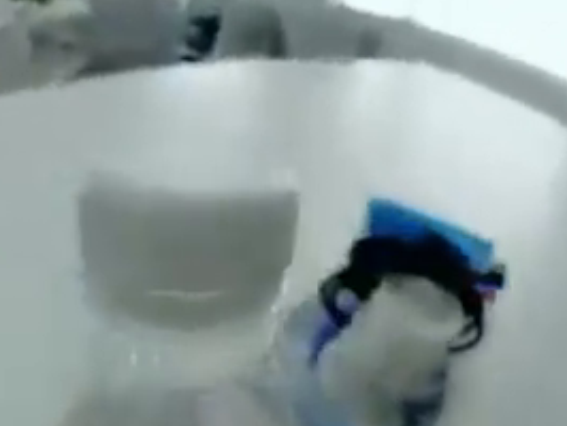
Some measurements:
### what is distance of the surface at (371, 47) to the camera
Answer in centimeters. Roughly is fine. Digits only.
266

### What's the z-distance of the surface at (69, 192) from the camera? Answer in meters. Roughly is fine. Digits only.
0.47

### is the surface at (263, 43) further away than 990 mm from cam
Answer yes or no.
yes

